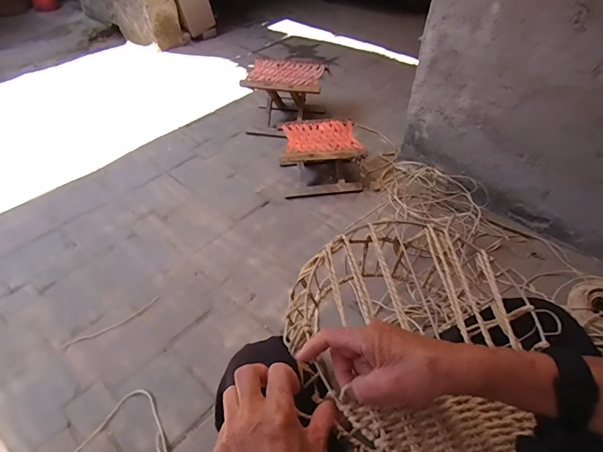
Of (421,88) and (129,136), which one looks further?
(129,136)

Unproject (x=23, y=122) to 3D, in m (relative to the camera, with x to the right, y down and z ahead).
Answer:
(-1.333, -0.498, 1.842)

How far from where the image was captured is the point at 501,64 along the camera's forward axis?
1.12 m

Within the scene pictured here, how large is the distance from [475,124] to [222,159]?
3.160 feet

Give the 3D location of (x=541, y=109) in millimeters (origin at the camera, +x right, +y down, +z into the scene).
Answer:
(705, -343, 1129)

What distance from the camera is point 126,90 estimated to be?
2119 mm

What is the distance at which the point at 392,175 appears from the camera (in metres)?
1.50

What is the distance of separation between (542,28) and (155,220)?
4.179ft

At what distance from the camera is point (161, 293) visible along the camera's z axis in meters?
1.09

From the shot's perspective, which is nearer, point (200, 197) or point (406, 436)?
point (406, 436)

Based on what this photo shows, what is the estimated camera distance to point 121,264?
3.824 ft

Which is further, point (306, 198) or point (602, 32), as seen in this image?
point (306, 198)

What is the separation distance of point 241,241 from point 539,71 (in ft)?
3.28

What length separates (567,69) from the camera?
1.03m

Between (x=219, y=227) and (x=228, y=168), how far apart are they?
348 millimetres

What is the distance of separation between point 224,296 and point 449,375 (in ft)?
2.80

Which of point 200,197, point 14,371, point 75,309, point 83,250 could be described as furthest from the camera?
point 200,197

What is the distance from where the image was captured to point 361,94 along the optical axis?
212.1 centimetres

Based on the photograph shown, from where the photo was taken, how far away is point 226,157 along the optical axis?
1.60 metres

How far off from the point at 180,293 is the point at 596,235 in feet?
4.24

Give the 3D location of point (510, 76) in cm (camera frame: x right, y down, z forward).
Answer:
(61.2, -43.7, 112.3)

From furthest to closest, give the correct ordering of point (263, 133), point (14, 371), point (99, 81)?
point (99, 81) > point (263, 133) > point (14, 371)

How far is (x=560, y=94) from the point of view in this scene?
3.534 feet
